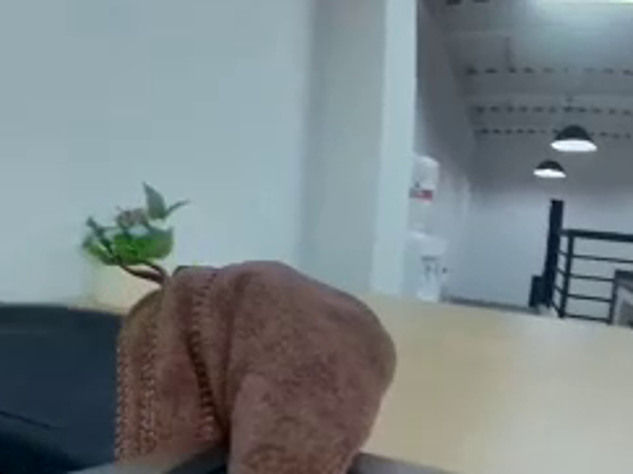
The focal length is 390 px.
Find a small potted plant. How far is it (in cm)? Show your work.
Location: (134, 243)
Endpoints: (86, 233), (169, 256)
Size in pixels = sqrt((169 - 86)^2 + (256 - 233)^2) = 86 px
Physical size: about 15.9 cm
Depth = focal length * physical size / size in pixels = 390 * 15.9 / 86 = 72.1 cm
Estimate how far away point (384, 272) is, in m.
1.641
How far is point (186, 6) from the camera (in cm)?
90.5
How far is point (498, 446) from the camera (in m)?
0.303
